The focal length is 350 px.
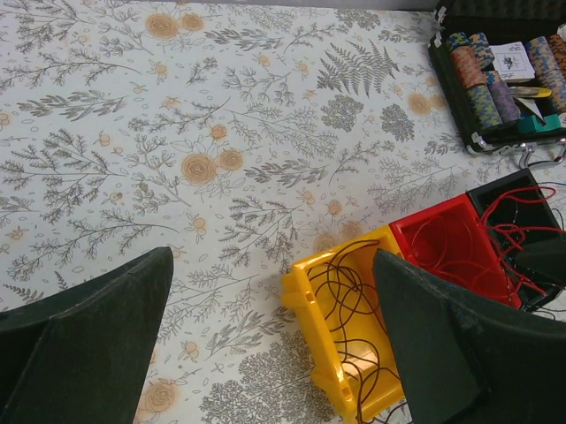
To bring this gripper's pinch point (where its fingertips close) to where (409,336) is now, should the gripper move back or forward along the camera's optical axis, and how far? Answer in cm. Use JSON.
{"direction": "back", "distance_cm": 3.9}

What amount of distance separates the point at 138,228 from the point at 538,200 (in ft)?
1.614

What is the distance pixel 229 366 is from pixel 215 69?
360 mm

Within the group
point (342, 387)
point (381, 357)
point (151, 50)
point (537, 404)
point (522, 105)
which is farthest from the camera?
point (522, 105)

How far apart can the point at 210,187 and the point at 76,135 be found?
0.156 metres

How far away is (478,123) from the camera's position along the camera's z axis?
1.697 ft

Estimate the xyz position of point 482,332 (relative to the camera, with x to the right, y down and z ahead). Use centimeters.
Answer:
(4.3, 2.5, 7.2)

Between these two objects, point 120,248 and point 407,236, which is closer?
point 120,248

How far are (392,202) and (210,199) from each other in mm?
243

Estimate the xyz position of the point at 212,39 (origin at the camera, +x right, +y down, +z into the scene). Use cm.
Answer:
(-8.5, -23.6, 46.2)

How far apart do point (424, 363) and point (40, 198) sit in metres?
0.384

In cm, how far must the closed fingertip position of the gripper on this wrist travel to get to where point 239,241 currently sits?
25.1

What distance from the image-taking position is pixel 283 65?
48.3 cm

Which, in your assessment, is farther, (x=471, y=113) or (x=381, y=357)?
(x=471, y=113)

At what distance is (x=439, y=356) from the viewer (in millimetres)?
90

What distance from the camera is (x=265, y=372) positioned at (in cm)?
36.6

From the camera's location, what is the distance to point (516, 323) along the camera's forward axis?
0.231ft

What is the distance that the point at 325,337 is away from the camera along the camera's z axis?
314 mm

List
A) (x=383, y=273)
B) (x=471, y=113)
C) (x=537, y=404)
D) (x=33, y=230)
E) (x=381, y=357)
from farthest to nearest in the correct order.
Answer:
(x=471, y=113), (x=381, y=357), (x=33, y=230), (x=383, y=273), (x=537, y=404)

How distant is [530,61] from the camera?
606 mm

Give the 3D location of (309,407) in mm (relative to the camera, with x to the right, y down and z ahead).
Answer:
(36, 206, 369)

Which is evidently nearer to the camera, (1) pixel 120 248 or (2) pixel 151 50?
(1) pixel 120 248

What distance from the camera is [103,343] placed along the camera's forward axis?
91 millimetres

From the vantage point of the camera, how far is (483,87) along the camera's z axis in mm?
520

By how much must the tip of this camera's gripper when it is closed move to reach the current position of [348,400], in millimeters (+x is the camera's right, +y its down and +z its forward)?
(66, 146, 156)

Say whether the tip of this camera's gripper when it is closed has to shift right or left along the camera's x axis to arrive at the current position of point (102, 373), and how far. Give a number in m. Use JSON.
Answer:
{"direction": "left", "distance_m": 0.045}

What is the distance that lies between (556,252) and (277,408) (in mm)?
292
